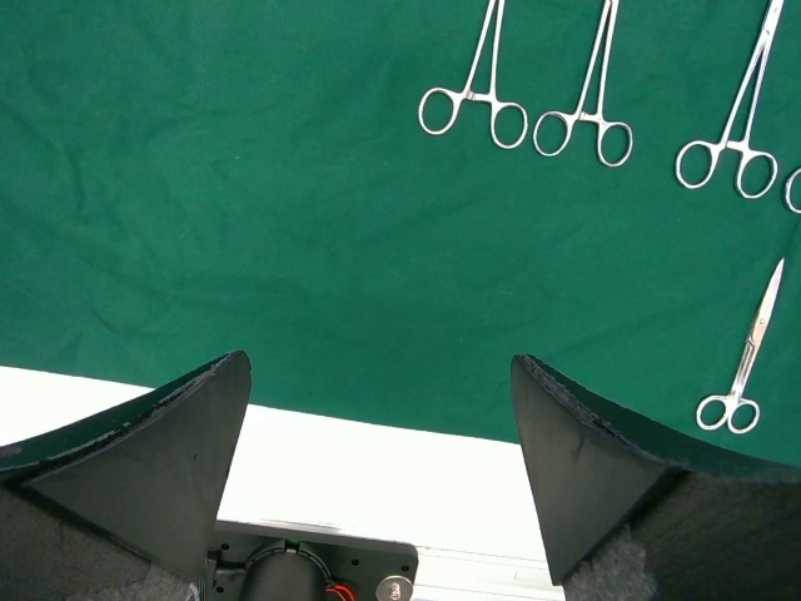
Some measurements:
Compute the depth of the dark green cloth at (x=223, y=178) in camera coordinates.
approximately 312 mm
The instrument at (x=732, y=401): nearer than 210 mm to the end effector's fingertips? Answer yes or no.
no
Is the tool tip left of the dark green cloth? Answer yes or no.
no
